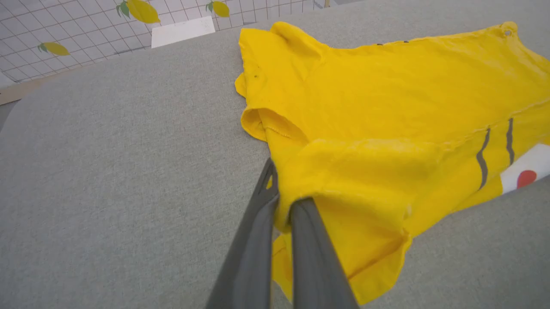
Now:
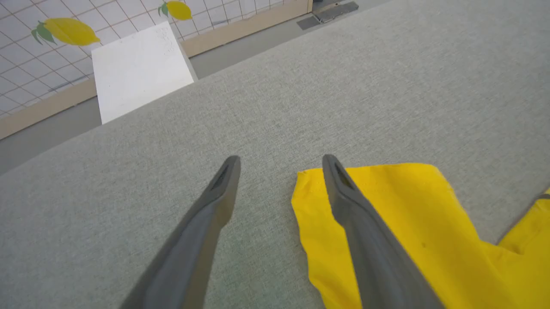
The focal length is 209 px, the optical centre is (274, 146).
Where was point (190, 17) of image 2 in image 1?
[228, 15]
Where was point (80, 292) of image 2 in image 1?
[140, 95]
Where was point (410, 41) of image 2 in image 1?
[348, 16]
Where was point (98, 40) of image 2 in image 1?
[159, 21]
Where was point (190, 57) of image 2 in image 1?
hidden
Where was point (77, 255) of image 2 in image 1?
[142, 83]
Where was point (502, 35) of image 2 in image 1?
[411, 18]
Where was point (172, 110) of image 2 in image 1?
[204, 36]
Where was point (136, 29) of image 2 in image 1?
[187, 18]
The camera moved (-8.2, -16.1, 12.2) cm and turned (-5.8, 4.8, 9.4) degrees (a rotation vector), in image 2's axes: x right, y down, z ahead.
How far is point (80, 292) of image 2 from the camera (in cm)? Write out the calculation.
Match in image 1: (140, 95)
Lens distortion: too large to triangulate
Estimated depth ≈ 13.0 cm
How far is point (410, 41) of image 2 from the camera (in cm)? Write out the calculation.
Match in image 1: (348, 16)
Lens distortion: small
With the camera's turn undone = (348, 16) rotated by (5.8, -4.8, -9.4) degrees = (309, -22)
Shift in x = 309 - 410 = -101 px
Pixels from centre = 309 - 274 = 35 px
Depth = (focal length × move right - pixels from centre × move ahead) / shift = (209 × (-8.2) - 35 × 12.2) / (-101) = (-1713.8 - 427) / (-101) = -2140.8 / (-101) = 21.2 cm
